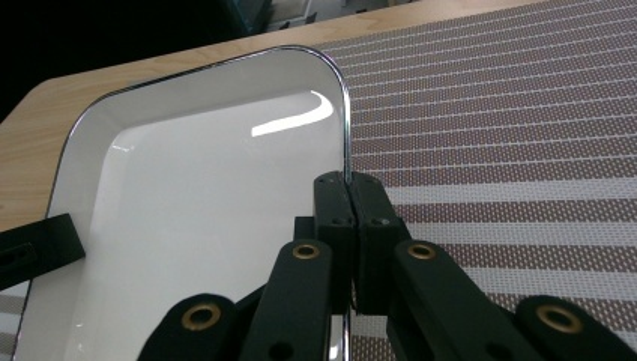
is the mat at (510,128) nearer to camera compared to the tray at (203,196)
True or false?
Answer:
False.
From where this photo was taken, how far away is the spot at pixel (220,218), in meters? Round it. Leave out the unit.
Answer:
0.15
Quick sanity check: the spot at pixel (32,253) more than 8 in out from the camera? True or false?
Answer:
False.
